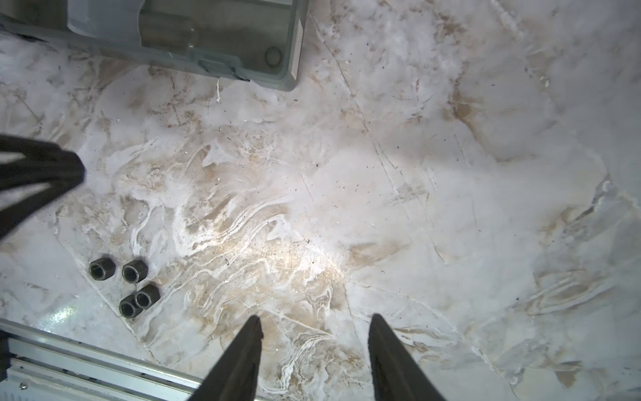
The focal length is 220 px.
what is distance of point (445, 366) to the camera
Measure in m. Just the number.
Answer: 0.230
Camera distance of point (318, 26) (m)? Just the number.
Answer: 0.189
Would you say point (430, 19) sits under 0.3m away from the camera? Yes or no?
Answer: yes
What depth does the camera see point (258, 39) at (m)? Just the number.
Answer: 0.195
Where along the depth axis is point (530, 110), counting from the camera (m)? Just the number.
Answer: 0.181
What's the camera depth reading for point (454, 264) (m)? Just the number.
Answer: 0.210
